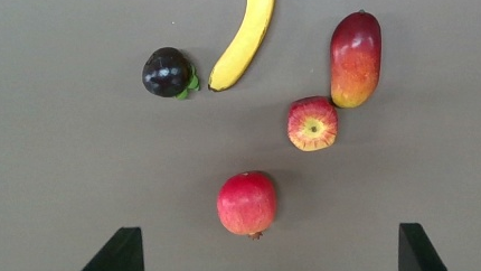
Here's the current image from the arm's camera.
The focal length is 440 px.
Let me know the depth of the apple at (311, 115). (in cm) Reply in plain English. Measured from the camera, the apple at (311, 115) is 52.9 centimeters away.
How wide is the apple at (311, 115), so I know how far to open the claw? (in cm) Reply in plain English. The real width of the apple at (311, 115) is roughly 6.0 centimeters.
